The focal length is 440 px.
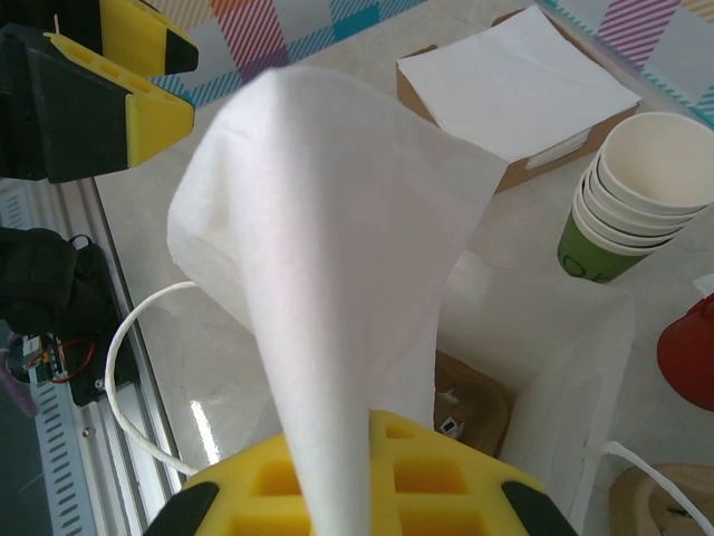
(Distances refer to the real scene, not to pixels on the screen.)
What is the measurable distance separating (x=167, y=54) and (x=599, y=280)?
42.6cm

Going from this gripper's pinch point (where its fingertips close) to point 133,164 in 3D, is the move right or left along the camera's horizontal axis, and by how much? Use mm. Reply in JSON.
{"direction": "left", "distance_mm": 104}

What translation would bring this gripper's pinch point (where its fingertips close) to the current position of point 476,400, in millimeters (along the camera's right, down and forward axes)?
(115, 87, 315)

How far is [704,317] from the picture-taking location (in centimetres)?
35.3

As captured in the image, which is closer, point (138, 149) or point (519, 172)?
point (138, 149)

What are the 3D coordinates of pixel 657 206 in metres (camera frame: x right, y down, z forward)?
(0.216, -0.045, 0.307)

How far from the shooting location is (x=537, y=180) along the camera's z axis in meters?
0.53

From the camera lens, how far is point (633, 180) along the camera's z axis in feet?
1.18

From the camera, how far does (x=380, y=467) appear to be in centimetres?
6.6

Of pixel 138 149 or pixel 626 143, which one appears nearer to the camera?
pixel 138 149

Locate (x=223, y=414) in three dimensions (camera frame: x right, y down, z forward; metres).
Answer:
(-0.132, 0.150, 0.451)

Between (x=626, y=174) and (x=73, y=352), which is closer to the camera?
(x=626, y=174)

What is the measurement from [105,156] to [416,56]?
464 mm

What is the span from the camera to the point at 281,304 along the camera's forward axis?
0.06m

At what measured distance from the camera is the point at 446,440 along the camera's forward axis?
0.07m

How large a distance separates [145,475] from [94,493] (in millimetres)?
54

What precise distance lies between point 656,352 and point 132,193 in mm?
650

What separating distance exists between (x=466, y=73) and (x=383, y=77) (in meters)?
0.14

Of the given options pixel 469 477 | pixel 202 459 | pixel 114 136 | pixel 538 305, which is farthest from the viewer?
pixel 202 459

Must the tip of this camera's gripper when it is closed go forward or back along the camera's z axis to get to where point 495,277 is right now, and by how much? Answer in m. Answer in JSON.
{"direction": "forward", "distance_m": 0.119}

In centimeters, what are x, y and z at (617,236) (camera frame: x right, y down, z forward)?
(21.6, -2.7, 35.4)

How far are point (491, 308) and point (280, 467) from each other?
0.20 m

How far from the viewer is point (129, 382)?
0.48 metres

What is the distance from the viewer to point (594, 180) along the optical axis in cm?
34.2

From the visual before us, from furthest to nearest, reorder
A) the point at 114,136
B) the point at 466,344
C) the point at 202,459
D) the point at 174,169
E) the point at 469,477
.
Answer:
the point at 174,169 > the point at 202,459 > the point at 466,344 > the point at 114,136 > the point at 469,477

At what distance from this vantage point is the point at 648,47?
1.888ft

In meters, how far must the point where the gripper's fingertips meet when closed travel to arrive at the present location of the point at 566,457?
0.14
